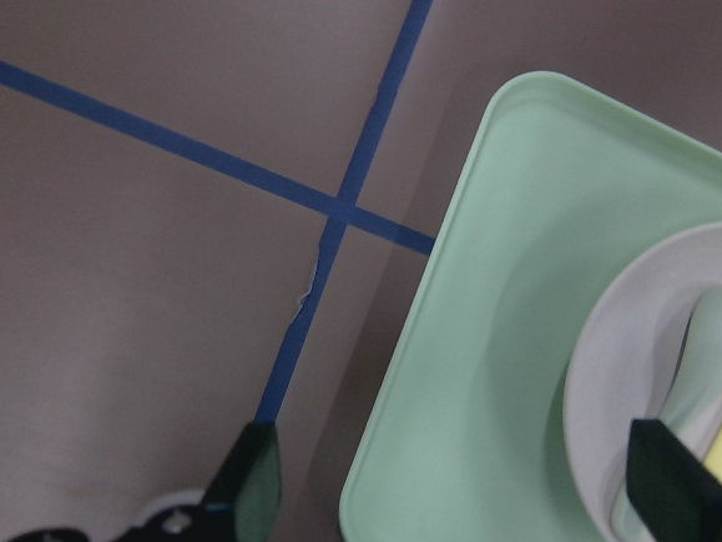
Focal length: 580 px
### I need to line up with the spoon. How far sideways? Answer in a sentence.
The lateral move that lines the hand up with the spoon is 143 millimeters to the right.

### I need to line up with the plate @ (625, 356). How far sideways? Answer in a sentence.
The lateral move that lines the hand up with the plate @ (625, 356) is 96 millimeters to the right.

### How far ahead, along the approach direction, is the plate @ (625, 356) from the gripper fingers? Answer in a sentence.
The approach depth from the fingertips to the plate @ (625, 356) is about 141 millimeters.

### What is the depth value of the spoon? Answer in a sentence.
The image puts the spoon at a depth of 296 millimeters.

